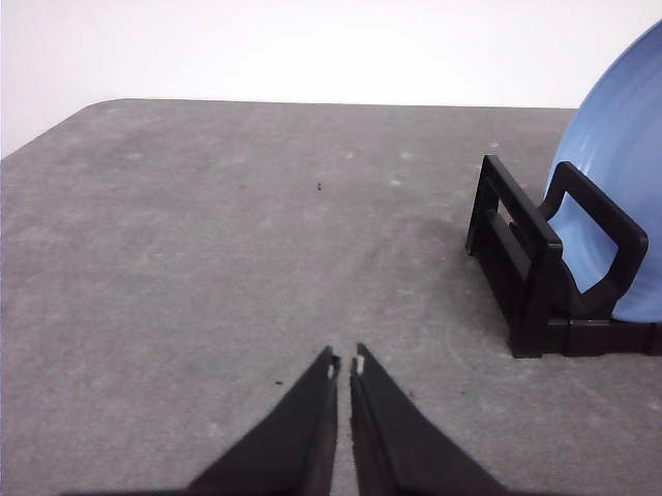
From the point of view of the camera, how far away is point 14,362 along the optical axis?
10.63 inches

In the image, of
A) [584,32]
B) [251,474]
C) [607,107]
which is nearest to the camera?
[251,474]

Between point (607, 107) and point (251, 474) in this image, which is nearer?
point (251, 474)

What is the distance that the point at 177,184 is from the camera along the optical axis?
469mm

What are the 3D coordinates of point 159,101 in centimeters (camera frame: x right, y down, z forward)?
(-27.4, -21.6, 70.1)

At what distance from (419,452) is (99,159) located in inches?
21.30

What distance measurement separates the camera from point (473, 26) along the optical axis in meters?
0.64

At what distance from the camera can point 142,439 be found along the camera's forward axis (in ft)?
0.75

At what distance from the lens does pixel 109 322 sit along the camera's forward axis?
0.30m

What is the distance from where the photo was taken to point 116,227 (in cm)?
39.7

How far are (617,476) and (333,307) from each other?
0.579 ft

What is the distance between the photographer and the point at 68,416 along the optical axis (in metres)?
0.24

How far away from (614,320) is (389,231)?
180 millimetres

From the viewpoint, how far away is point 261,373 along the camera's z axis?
0.867ft

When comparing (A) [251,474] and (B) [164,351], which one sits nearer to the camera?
(A) [251,474]

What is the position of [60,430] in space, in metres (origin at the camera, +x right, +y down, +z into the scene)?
(-0.140, 0.091, 0.233)

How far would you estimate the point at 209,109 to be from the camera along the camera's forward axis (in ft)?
2.21

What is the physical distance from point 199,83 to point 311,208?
38.6cm

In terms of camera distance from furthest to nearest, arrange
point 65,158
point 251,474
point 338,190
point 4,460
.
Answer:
point 65,158, point 338,190, point 4,460, point 251,474

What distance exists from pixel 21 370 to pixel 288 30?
0.55 meters

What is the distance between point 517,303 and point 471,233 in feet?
0.33

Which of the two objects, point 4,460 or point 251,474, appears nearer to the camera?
point 251,474

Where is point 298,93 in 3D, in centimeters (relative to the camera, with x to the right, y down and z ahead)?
(-6.8, -22.8, 69.8)
